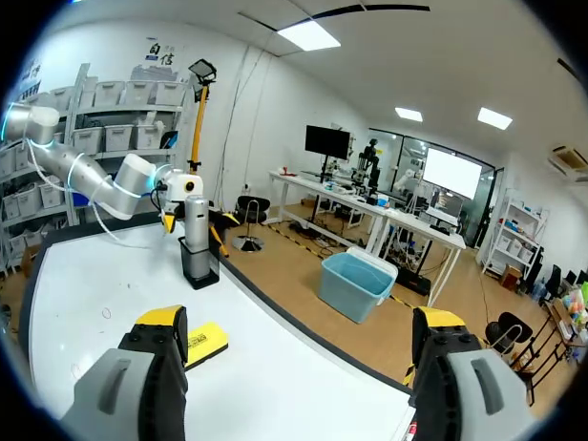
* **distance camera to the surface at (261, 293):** 43.8 cm
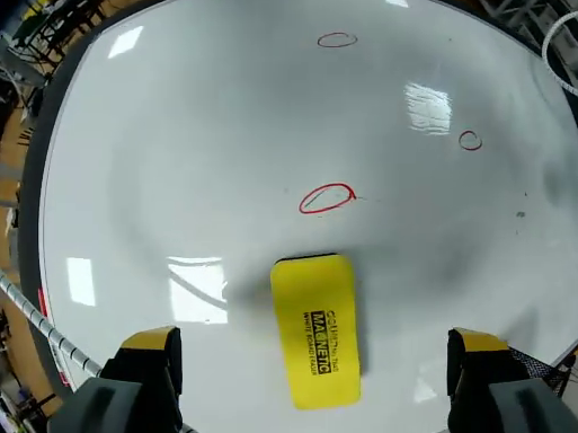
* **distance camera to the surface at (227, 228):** 16.6 cm
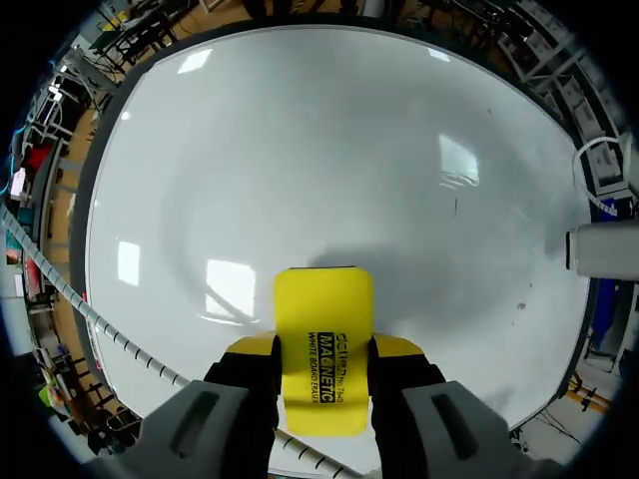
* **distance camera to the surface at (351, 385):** 8.8 cm
